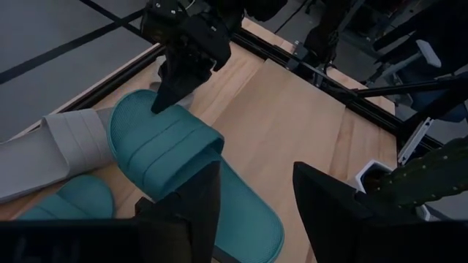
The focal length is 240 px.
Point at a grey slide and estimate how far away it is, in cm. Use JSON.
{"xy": [62, 150], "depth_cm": 35.6}
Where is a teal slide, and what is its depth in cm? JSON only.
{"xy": [164, 145], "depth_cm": 25.6}
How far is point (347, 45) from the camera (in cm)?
254.5
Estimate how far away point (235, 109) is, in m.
0.403
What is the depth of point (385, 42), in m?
2.043
